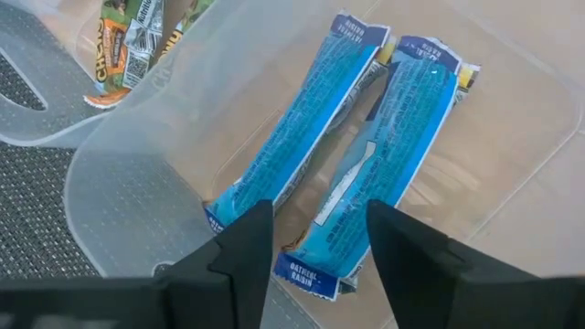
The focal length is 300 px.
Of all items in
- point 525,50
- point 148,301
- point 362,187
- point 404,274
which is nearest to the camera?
point 148,301

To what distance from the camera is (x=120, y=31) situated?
0.166m

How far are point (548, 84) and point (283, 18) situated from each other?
0.150 m

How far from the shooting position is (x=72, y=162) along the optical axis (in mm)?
98

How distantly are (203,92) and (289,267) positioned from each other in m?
0.120

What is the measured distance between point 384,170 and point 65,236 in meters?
0.199

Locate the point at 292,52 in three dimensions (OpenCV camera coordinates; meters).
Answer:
(0.001, -0.067, 0.179)

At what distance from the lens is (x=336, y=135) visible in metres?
0.164

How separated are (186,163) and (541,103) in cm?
19.7

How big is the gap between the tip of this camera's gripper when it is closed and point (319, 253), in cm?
2.8

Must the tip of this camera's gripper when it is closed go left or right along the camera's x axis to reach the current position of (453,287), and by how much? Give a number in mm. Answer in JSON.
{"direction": "right", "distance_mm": 22}

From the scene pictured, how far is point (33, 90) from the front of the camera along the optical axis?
142 millimetres

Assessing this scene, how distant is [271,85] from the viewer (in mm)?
178

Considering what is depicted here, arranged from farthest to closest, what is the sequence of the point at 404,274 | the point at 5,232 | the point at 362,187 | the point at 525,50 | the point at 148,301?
1. the point at 5,232
2. the point at 525,50
3. the point at 362,187
4. the point at 404,274
5. the point at 148,301

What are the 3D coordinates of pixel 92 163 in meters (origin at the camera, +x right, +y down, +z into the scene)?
(-0.072, 0.000, 0.106)

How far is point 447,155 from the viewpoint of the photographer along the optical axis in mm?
153

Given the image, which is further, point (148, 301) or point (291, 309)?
point (291, 309)

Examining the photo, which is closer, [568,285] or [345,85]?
[568,285]

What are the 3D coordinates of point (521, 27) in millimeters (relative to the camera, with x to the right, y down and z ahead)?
(123, -72, 156)

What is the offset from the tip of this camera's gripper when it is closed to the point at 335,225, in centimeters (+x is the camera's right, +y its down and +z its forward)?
(0.9, 0.9, 1.8)

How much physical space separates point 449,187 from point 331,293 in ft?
0.265

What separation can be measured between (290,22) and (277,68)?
0.102ft

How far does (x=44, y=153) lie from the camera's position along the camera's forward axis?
0.200 meters

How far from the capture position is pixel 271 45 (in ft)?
0.598

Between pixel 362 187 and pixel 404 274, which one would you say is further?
pixel 362 187

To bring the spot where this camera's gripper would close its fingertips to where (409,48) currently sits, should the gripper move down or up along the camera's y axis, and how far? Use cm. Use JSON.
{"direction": "up", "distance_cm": 7.2}

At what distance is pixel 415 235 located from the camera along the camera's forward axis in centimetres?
7.4
